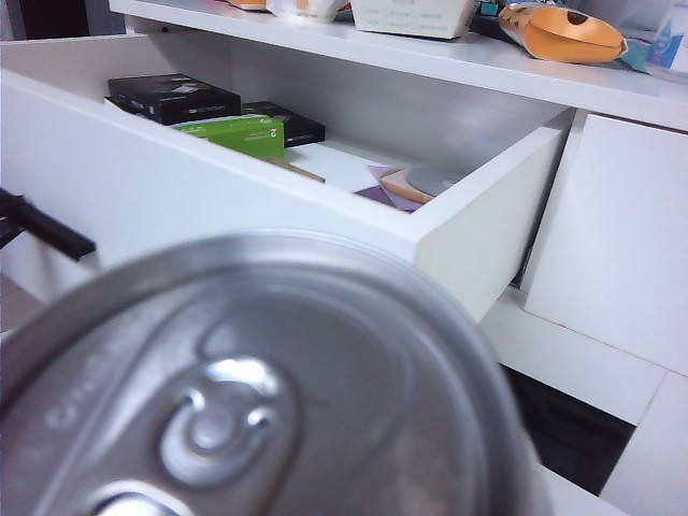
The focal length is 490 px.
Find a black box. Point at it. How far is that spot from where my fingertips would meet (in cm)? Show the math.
Where the fingertips would meet: pixel (304, 446), depth ≈ 9.6 cm
Black box: pixel (173, 95), depth ≈ 53.2 cm
Forward = object depth - fingertip depth = 53.2 - 9.6 = 43.6 cm
Right of the fingertips ≈ -18.2 cm
Down from the fingertips ≈ -21.2 cm
Distance = √(forward² + right² + down²) = √(43.6² + (-18.2)² + (-21.2)²) = 51.8 cm
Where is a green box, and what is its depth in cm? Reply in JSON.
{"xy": [239, 131], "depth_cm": 52.8}
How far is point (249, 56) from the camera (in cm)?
66.4
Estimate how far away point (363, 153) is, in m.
0.609
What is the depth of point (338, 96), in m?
0.609
